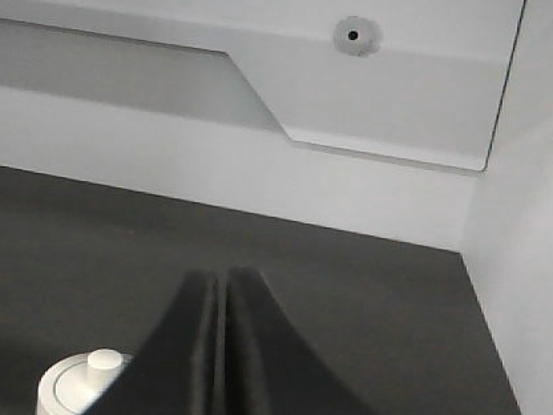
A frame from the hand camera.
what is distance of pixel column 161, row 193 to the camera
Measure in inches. Around 39.2 in
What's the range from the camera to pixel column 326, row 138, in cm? Around 91.0 cm
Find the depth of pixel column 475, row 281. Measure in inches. Around 34.0 in
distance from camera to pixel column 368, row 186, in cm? Around 94.3 cm
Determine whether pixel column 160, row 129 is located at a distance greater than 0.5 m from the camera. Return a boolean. True
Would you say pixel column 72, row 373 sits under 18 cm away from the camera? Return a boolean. False
